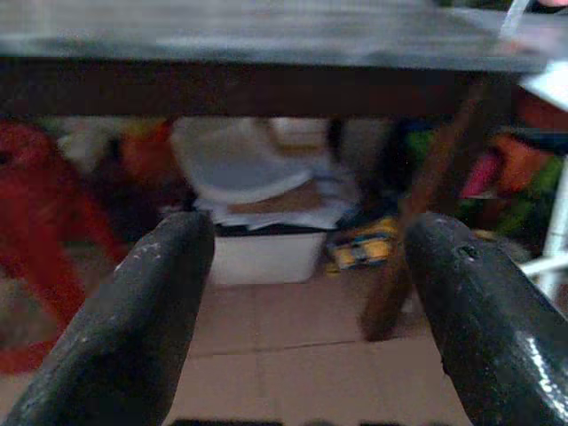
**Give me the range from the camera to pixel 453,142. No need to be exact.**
roughly 53 cm

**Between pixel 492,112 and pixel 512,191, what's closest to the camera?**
pixel 492,112

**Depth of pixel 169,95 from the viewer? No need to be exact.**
roughly 41 cm

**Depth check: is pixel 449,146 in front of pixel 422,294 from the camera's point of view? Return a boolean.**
false

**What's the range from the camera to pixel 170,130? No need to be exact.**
roughly 96 cm

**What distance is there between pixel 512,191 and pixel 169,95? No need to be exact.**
roughly 96 cm

